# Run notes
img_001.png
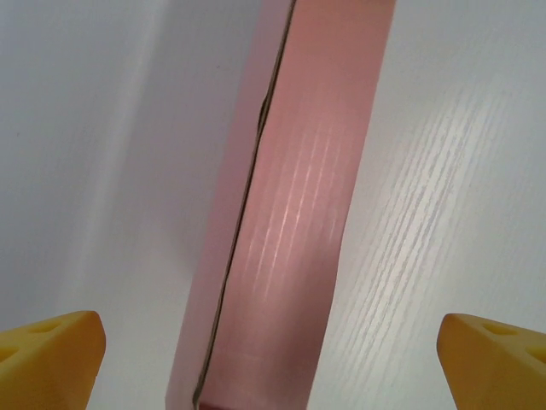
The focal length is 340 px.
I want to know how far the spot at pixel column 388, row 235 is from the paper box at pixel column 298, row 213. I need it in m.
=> 0.140 m
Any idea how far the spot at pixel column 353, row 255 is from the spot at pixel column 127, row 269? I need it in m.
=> 0.149 m
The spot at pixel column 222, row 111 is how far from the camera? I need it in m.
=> 0.213 m
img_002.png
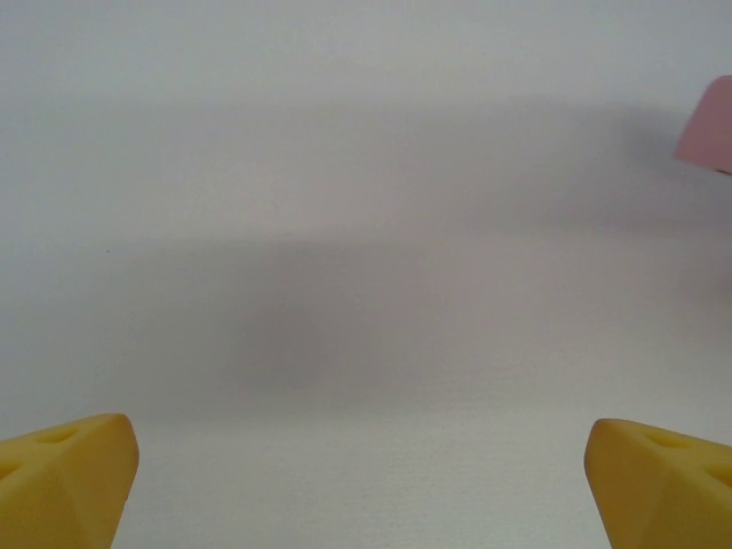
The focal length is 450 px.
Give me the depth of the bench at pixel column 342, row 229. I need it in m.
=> 0.268 m
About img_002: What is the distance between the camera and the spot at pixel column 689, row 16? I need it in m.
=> 0.363 m
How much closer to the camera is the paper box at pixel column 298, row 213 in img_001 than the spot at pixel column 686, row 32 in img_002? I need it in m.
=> 0.260 m
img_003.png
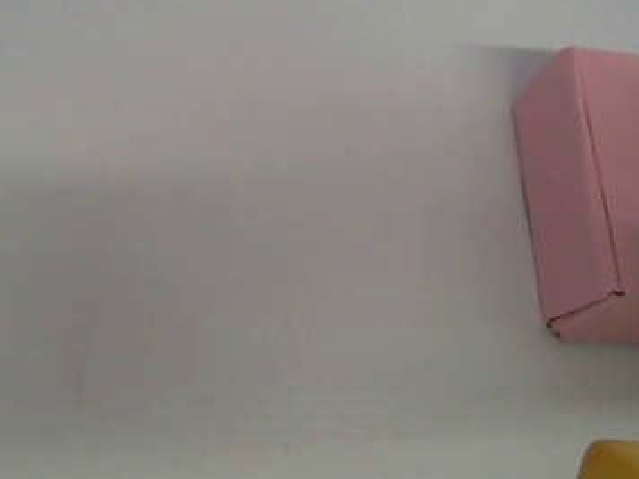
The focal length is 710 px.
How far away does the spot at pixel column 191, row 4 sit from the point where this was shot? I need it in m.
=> 0.292 m
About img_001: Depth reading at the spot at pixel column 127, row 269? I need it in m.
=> 0.220 m
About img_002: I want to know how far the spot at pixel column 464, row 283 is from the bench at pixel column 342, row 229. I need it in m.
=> 0.079 m
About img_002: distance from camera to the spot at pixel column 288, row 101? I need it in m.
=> 0.295 m
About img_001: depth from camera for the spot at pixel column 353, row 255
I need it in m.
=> 0.218 m
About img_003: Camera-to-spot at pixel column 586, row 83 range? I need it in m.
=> 0.274 m
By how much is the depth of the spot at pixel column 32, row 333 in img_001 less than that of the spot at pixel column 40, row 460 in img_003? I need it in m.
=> 0.146 m
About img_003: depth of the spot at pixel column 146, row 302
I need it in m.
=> 0.247 m
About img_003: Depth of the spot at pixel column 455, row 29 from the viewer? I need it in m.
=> 0.323 m
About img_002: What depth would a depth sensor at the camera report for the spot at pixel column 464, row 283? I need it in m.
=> 0.265 m
